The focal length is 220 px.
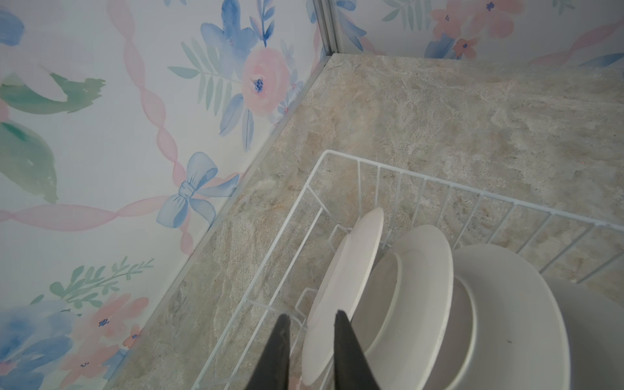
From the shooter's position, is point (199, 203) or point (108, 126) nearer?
point (108, 126)

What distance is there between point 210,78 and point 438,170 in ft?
1.354

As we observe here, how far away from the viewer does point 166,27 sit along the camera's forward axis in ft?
1.031

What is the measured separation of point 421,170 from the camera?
1.173 ft

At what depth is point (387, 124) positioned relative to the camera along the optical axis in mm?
419

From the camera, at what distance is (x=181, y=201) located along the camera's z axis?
40.7 centimetres

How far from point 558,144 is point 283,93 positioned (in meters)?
0.501

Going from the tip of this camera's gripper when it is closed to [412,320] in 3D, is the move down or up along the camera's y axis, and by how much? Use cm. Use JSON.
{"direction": "down", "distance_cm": 2.7}

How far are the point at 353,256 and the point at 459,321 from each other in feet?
0.295

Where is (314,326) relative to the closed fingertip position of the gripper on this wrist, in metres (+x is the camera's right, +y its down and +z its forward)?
(0.007, 0.054, 0.100)

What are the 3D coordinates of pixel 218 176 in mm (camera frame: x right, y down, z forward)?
(-185, -45, 456)

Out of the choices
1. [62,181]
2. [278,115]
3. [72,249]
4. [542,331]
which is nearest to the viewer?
[542,331]

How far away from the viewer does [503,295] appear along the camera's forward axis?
0.505ft

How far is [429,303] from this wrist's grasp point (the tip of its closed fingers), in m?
0.100

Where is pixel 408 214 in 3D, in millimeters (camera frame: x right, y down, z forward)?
(156, 21, 335)

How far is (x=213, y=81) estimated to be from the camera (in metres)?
0.390

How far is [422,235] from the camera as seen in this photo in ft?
0.665

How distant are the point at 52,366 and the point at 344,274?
46.2 cm

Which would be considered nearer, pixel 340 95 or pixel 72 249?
pixel 72 249

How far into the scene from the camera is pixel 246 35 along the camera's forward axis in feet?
1.354

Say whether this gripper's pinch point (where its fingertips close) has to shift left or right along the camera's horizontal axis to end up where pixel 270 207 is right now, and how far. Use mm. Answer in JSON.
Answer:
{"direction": "left", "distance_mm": 71}

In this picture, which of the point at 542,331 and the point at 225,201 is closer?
the point at 542,331

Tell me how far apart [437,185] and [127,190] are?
477 mm

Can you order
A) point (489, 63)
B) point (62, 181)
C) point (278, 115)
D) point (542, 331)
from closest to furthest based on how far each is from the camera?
point (542, 331) → point (62, 181) → point (489, 63) → point (278, 115)

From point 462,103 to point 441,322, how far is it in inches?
15.41

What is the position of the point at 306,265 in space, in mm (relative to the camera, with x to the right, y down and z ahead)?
(0, 99, 353)

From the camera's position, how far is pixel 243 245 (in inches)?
15.98
